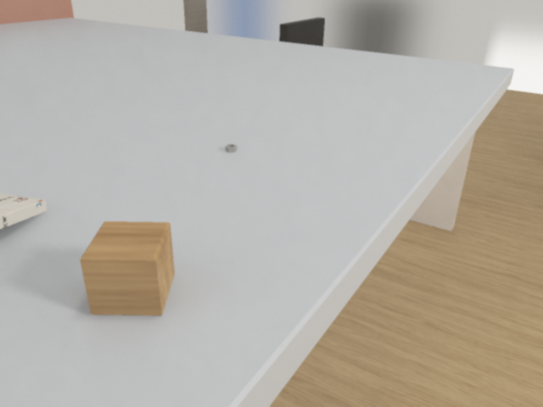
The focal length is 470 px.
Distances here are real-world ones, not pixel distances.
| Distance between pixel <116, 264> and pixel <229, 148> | 0.232m |
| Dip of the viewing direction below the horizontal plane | 27° |
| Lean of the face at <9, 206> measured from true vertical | 78° |
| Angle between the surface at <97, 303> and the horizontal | 90° |
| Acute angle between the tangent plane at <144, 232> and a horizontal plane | 0° |
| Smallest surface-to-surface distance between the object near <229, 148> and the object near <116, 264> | 0.193m |
